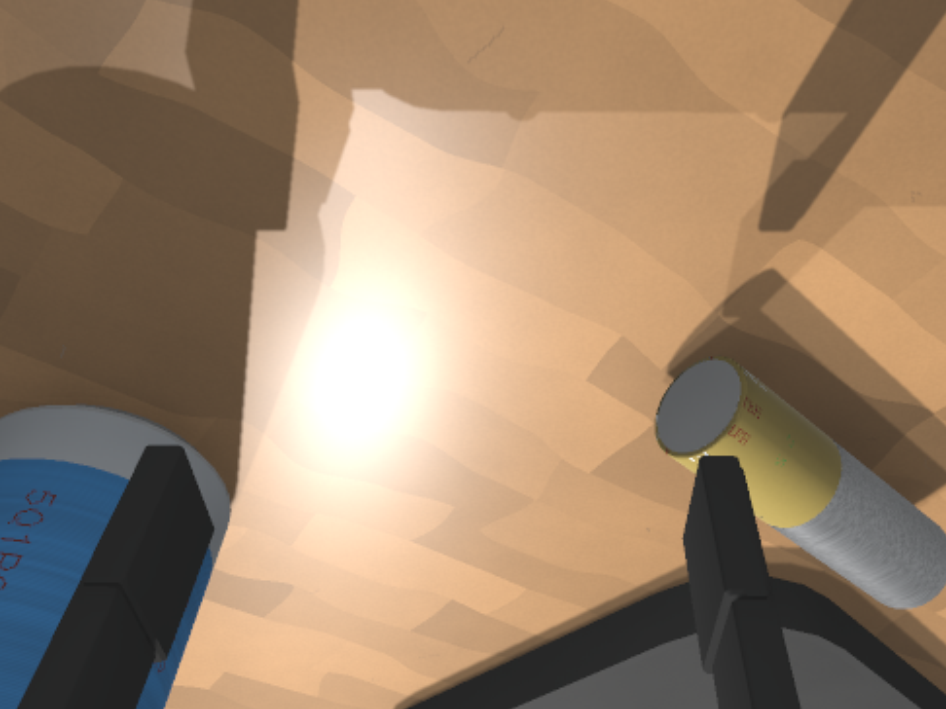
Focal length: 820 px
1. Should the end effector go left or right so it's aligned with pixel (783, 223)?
right
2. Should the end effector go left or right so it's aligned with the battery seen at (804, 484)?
right
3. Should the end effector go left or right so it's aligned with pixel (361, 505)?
left
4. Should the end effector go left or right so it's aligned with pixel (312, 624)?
left
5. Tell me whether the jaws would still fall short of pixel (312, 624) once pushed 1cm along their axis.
yes
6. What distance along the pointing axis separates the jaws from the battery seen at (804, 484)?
0.016m
